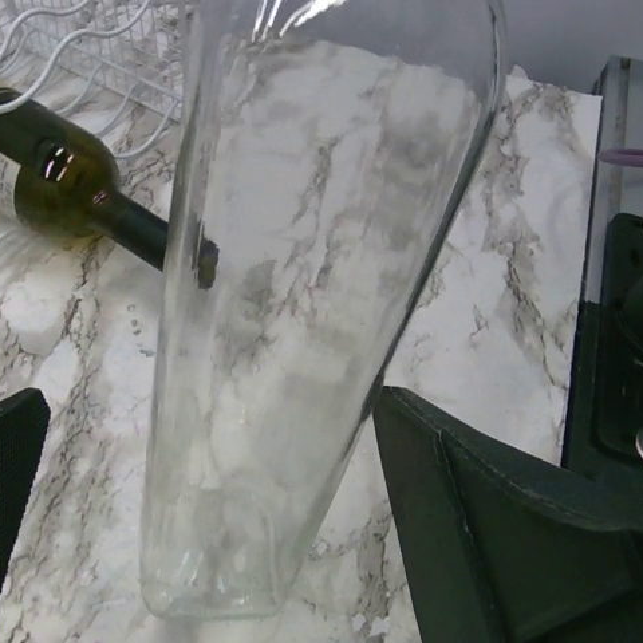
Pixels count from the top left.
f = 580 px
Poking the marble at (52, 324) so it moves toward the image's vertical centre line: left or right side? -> left
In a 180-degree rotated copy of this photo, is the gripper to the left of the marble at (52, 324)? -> yes
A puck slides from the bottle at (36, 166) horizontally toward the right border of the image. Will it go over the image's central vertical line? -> yes
